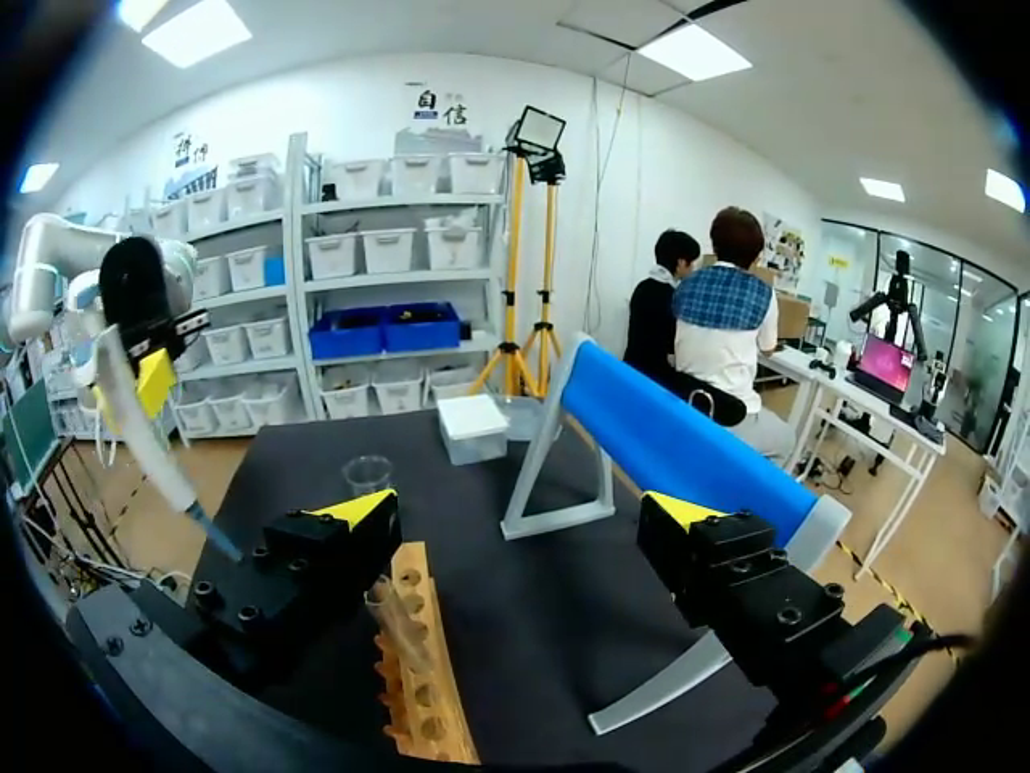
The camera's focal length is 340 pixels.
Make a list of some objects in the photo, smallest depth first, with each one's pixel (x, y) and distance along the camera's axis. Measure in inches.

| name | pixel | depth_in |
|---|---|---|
| white storage bin | [473, 429] | 21.8 |
| white storage bin | [245, 266] | 53.5 |
| white storage bin | [353, 181] | 56.6 |
| white storage bin | [416, 174] | 59.1 |
| white storage bin | [335, 255] | 59.7 |
| white storage bin | [470, 173] | 61.2 |
| white storage bin | [267, 338] | 61.4 |
| blue storage bin | [340, 332] | 62.1 |
| white storage bin | [387, 252] | 62.8 |
| white storage bin | [456, 247] | 66.1 |
| blue storage bin | [444, 334] | 70.3 |
| white storage bin | [345, 388] | 73.6 |
| white storage bin | [398, 387] | 75.1 |

